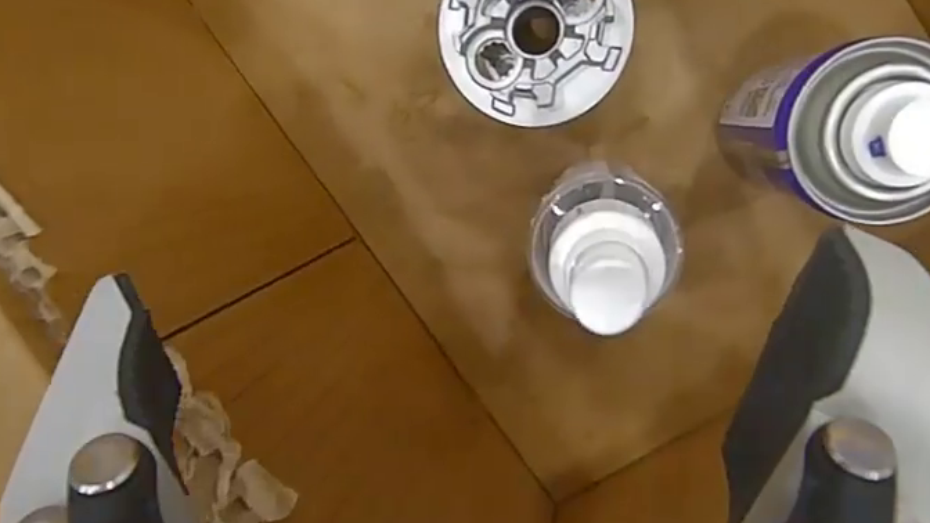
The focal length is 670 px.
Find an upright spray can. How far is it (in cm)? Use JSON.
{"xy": [886, 130], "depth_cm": 14.1}
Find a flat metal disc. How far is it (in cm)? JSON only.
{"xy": [534, 43], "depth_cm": 20.8}
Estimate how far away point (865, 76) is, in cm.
14.8
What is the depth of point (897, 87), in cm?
14.1
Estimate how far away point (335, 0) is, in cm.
26.4
